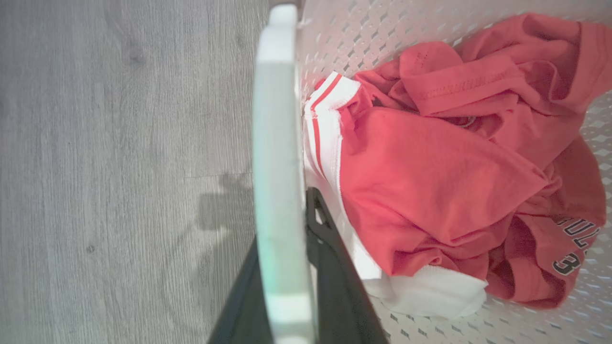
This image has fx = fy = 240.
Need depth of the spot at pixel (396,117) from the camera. 15.0 cm.
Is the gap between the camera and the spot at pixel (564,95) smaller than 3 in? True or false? False.
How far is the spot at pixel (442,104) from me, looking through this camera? 14.4 cm.
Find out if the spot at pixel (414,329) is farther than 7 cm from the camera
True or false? True.
